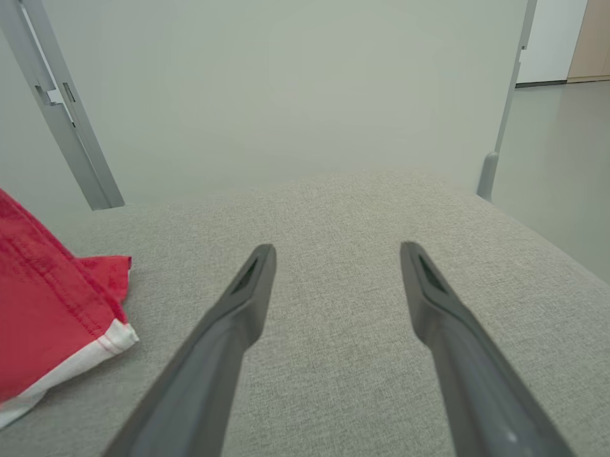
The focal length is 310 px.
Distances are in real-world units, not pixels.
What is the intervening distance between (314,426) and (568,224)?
5.560ft

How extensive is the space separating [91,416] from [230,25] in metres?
0.64

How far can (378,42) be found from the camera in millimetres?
654

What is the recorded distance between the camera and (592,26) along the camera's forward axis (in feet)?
9.18

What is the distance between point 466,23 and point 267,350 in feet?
2.63

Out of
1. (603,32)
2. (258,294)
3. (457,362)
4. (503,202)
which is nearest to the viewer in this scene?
(457,362)

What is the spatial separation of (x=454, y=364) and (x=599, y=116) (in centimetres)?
364.2

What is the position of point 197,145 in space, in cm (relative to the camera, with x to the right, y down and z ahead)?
(-23.1, -18.0, 69.6)

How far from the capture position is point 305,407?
185 mm

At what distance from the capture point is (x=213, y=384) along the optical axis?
6.6cm

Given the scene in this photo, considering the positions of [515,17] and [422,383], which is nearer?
[422,383]

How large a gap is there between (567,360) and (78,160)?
832 millimetres

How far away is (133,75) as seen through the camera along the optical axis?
608 millimetres

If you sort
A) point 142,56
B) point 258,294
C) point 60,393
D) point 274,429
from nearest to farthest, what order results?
point 258,294 → point 274,429 → point 60,393 → point 142,56

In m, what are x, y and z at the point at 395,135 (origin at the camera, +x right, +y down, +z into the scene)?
(0.226, -0.232, 0.768)

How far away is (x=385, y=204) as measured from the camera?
37.6 cm

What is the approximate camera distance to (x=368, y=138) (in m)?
0.76

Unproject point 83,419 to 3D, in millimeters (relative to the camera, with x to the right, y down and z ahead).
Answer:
(-130, 113, 188)

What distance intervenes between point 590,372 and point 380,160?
0.66 metres

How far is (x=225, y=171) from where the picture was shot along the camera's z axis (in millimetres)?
737

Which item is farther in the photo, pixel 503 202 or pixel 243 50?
pixel 503 202

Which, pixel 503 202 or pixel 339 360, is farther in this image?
pixel 503 202

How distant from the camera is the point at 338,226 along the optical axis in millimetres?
339
